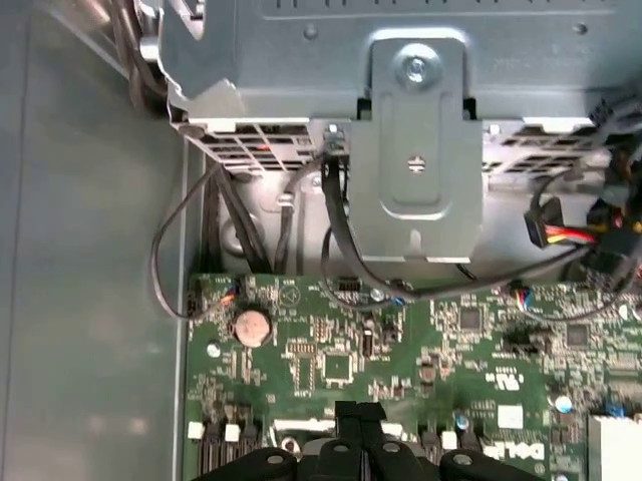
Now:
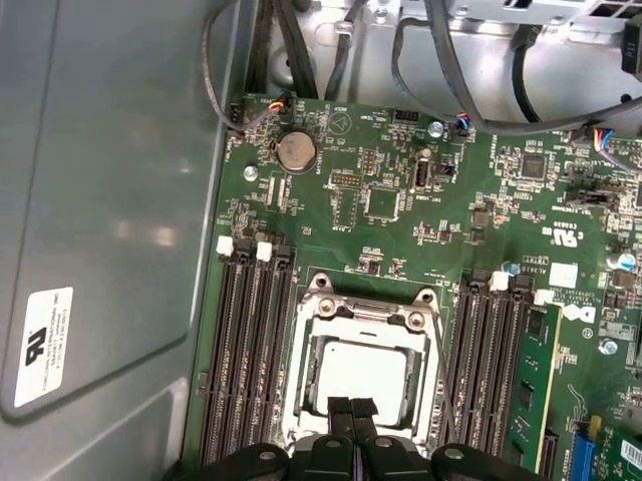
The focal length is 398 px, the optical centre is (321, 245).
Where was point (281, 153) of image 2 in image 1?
[238, 333]
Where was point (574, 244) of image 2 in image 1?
[516, 387]
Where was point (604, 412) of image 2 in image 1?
out of view
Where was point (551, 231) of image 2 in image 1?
[494, 377]
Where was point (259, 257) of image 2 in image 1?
[228, 439]
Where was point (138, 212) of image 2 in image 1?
[106, 459]
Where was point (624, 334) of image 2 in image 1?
[573, 466]
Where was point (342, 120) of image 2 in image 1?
[291, 292]
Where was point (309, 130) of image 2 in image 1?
[262, 305]
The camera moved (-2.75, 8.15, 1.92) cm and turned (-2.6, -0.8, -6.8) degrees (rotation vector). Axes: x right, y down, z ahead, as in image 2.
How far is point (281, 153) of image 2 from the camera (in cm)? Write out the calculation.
Match in image 1: (238, 333)
Lens distortion: small
Corrected for the turn = (238, 333) rotated by (2.6, 0.8, 6.8) degrees = (236, 304)
Shift in y = 304 − 153 = 151 px
Pixels from centre = 304 − 245 = 59 px
Depth = (focal length × move down − pixels from centre × move ahead) / shift = (398 × 8.15 − 59 × 1.92) / 151 = (3243.7 − 113.28) / 151 = 3130.42 / 151 = 20.7 cm
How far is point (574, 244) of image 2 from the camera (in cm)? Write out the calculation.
Match in image 1: (516, 387)
Lens distortion: small
Corrected for the turn = (516, 387) rotated by (2.6, 0.8, 6.8) degrees = (503, 390)
Shift in y = 390 − 244 = 146 px
Pixels from centre = 390 − 245 = 145 px
Depth = (focal length × move down − pixels from centre × move ahead) / shift = (398 × 8.15 − 145 × 1.92) / 146 = (3243.7 − 278.4) / 146 = 2965.3 / 146 = 20.3 cm
